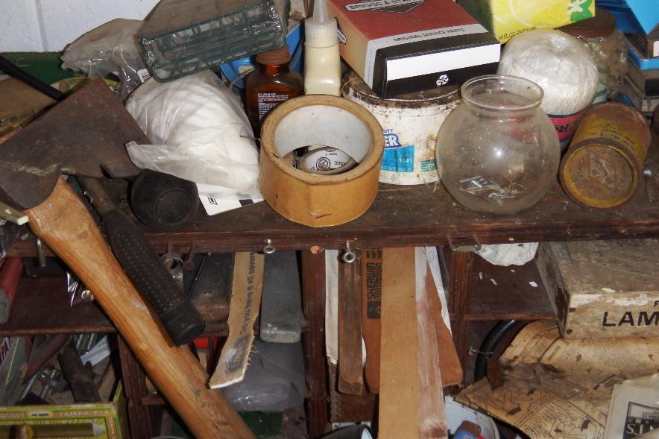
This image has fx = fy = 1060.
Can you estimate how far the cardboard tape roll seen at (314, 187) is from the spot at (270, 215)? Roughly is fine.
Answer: It's about 8 cm.
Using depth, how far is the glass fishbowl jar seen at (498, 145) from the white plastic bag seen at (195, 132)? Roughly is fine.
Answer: Just about 25 cm.
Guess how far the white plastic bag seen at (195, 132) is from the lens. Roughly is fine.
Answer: Roughly 88 cm from the viewpoint.
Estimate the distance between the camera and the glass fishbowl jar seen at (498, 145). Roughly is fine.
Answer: I'd say 89 cm.
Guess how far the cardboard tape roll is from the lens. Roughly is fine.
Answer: Approximately 84 cm.
